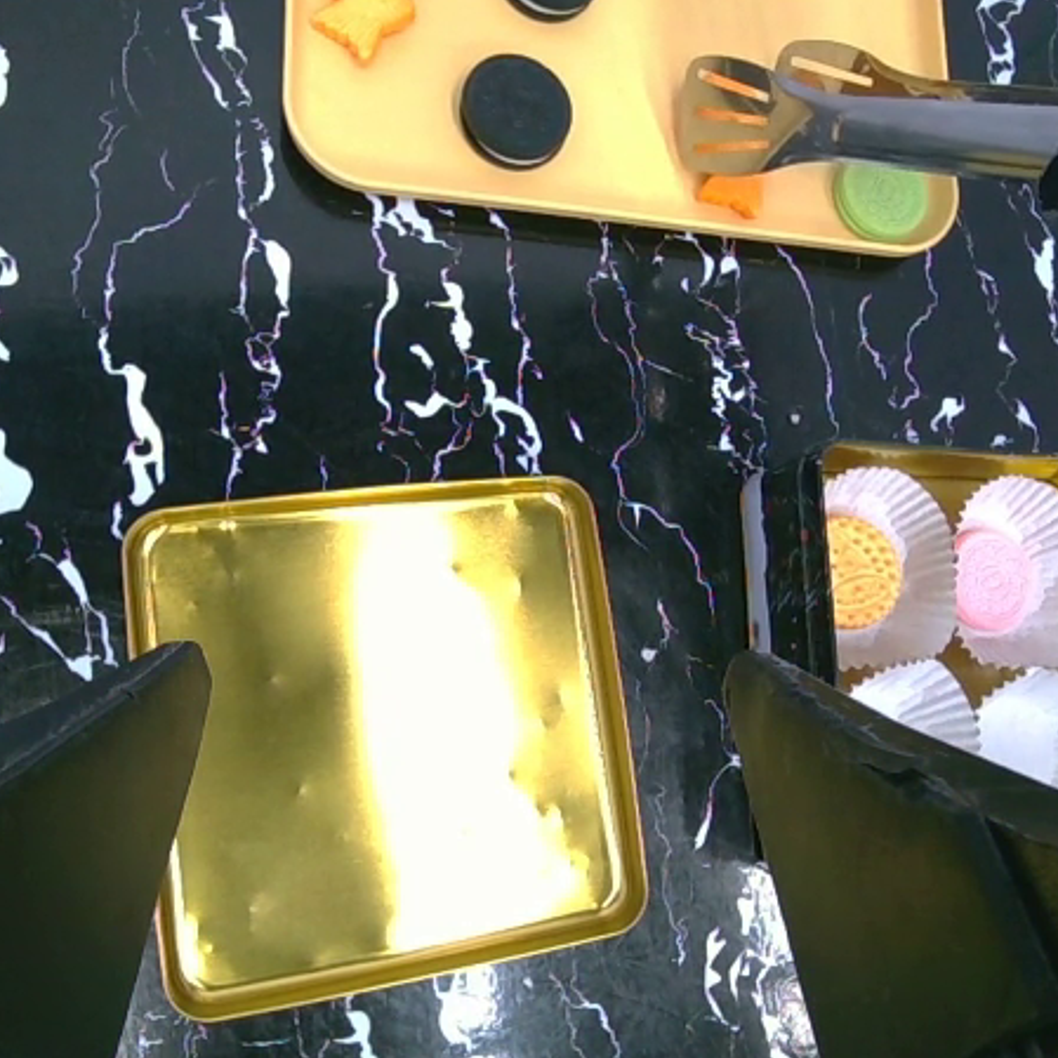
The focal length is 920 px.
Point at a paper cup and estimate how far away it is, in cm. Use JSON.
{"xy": [1054, 726], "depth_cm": 38.5}
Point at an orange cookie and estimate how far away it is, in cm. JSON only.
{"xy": [865, 561], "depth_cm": 38.1}
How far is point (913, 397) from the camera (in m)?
0.419
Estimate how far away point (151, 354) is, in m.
0.339
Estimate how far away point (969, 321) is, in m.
0.432
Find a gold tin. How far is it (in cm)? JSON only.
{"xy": [411, 809], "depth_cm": 33.9}
